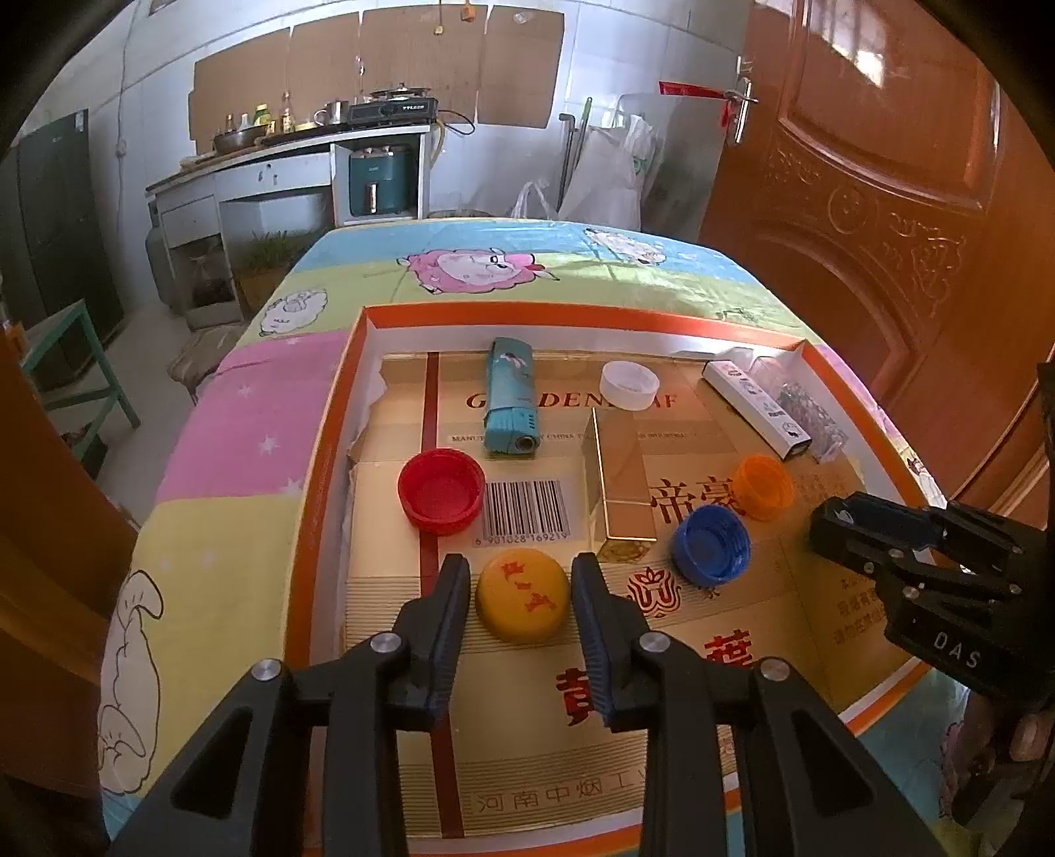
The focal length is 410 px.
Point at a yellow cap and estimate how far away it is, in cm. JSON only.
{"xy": [521, 591], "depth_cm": 11.7}
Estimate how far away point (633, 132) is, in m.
0.896
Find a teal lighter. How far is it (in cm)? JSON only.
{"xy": [511, 420], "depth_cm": 16.3}
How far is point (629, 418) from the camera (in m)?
0.161
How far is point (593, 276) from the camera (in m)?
0.320
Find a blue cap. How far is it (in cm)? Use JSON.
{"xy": [712, 542], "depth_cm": 13.9}
